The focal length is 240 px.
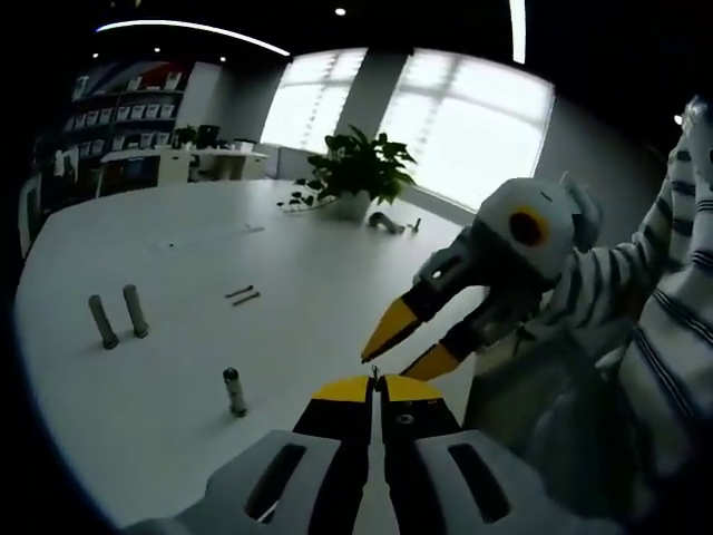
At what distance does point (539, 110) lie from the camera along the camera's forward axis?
5.153ft

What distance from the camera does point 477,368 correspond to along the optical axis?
347 millimetres

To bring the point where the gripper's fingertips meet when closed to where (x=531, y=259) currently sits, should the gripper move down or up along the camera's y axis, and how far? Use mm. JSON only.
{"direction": "up", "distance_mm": 68}

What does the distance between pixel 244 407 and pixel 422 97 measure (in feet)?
9.863

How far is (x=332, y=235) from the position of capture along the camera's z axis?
683 mm

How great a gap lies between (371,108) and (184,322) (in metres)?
2.999

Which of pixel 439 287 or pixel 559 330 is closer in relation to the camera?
pixel 439 287

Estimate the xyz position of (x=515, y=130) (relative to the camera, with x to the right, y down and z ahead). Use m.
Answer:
(1.489, -1.484, 1.805)

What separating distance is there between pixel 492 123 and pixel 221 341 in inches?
109.13

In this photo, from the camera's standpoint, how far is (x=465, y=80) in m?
1.851

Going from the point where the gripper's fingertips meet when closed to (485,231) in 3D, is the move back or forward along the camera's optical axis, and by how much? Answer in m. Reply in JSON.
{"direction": "forward", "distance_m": 0.043}

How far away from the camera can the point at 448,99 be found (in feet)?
6.640

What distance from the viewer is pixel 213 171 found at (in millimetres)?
3067

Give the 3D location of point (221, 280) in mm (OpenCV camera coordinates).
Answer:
(-254, 12, 337)

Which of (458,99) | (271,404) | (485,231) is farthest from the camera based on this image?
(458,99)

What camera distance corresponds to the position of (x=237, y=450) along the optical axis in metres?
0.139

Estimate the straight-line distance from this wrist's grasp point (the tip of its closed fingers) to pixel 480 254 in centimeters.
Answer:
11.9

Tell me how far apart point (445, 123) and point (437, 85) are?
53.7 centimetres

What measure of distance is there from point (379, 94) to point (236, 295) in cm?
298.2

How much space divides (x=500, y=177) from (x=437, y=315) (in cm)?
224.9

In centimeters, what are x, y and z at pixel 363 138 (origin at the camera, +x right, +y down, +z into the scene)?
(-3.5, -51.5, 80.2)

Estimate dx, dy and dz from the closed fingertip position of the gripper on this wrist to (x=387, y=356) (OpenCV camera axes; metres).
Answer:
(0.017, 0.060, 0.207)

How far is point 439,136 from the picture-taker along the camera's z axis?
2213 mm

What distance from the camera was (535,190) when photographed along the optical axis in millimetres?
111

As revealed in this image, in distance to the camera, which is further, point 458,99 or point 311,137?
point 311,137

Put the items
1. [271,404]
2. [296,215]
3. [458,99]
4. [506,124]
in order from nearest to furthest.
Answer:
[271,404], [296,215], [506,124], [458,99]

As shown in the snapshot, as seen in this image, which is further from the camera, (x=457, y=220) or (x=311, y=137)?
(x=311, y=137)
